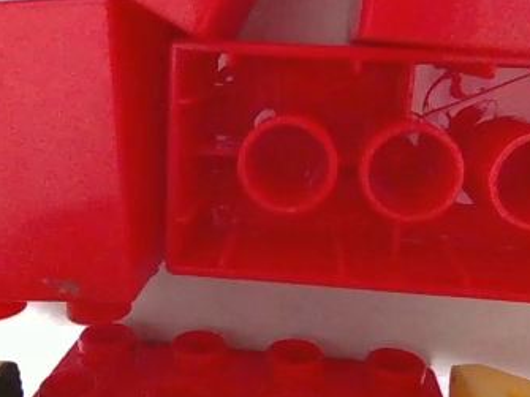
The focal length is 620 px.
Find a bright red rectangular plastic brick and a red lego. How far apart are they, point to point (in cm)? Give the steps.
Bright red rectangular plastic brick: pixel (435, 173), depth: about 8.0 cm
Red lego: pixel (27, 103), depth: about 7.6 cm
Offset across the image: about 5.2 cm
Depth offset = 8.0 - 7.6 = 0.4 cm
Straight-line distance = sqrt(offset across the image^2 + depth offset^2) = sqrt(5.2^2 + 0.4^2) = 5.2 cm
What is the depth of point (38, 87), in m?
0.075
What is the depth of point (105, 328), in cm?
10.1
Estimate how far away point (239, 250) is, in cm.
8.7
